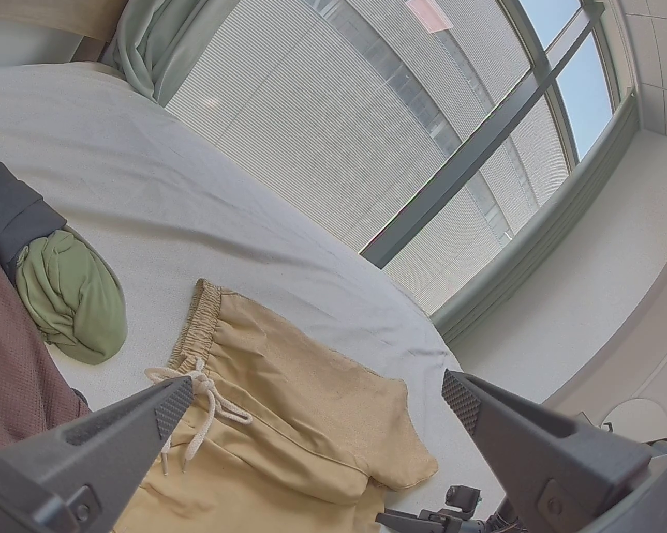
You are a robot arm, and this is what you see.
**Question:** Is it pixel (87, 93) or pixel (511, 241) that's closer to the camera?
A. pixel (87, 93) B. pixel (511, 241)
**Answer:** A.

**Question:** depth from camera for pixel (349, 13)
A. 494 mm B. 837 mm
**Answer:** B.

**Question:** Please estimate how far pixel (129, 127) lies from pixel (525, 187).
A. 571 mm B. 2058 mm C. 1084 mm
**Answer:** B.

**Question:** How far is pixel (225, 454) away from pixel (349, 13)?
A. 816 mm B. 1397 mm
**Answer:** B.

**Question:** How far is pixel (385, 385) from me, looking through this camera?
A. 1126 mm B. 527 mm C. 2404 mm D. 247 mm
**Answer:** B.

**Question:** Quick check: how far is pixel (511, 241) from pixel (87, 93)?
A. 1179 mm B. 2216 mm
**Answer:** B.

